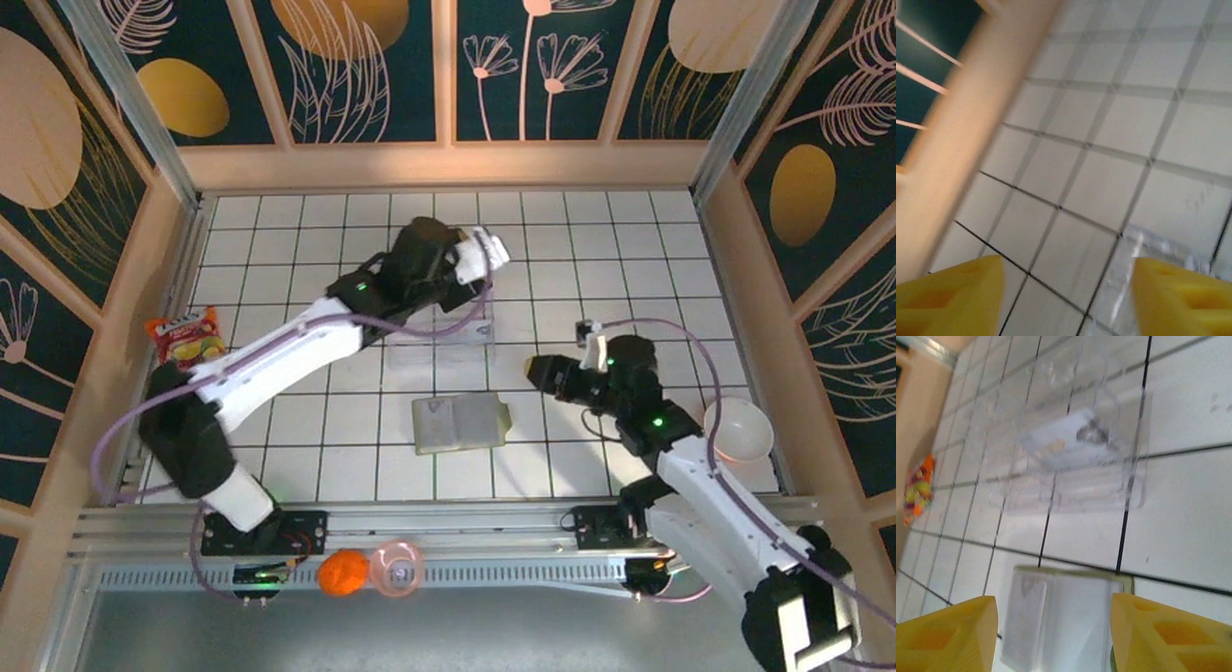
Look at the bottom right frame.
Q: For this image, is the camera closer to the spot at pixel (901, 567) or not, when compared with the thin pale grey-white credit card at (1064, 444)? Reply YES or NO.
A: NO
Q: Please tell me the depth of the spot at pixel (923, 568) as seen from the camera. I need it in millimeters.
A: Depth: 535 mm.
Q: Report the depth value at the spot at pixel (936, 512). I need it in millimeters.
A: About 562 mm.
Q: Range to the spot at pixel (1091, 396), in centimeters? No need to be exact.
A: Its depth is about 31 cm.
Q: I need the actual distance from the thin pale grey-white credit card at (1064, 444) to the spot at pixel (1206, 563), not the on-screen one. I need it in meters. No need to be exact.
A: Looks like 0.14 m.
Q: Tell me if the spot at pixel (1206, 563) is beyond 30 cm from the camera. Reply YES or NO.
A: NO
